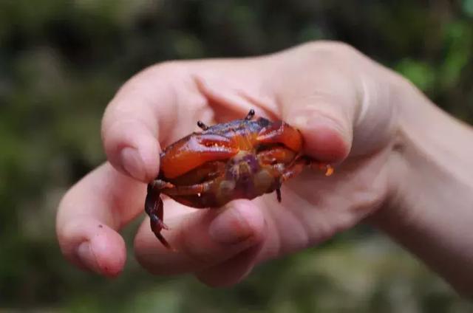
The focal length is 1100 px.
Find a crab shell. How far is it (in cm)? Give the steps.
Pixel: (226, 166)
Opposite edges: (146, 195), (301, 138)
Size in pixels = √((301 − 146)² + (195 − 138)²) = 165 px
Actual size ≈ 4.3 cm
Depth = focal length × actual size ÷ size in pixels = 1100 × 4.3 ÷ 165 = 28.7 cm
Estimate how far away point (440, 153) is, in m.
0.394
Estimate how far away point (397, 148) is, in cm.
38.4
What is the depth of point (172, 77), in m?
0.355
